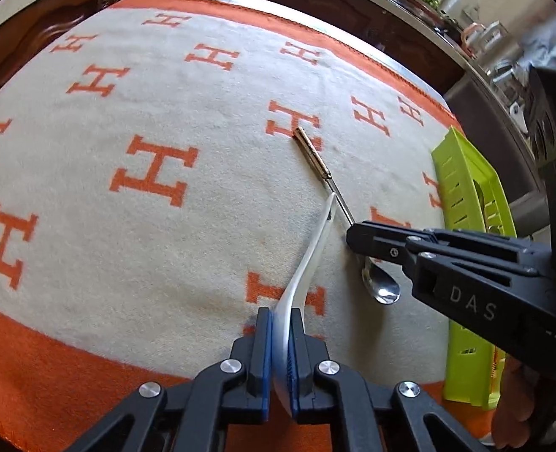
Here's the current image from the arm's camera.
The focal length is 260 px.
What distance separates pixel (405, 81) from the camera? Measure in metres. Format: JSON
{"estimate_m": 0.381}
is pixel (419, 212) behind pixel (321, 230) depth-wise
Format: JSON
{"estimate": true}
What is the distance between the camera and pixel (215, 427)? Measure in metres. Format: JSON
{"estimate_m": 0.048}
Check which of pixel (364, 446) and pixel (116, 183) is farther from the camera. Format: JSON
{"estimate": "pixel (116, 183)"}
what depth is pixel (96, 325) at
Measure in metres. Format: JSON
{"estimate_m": 0.091}
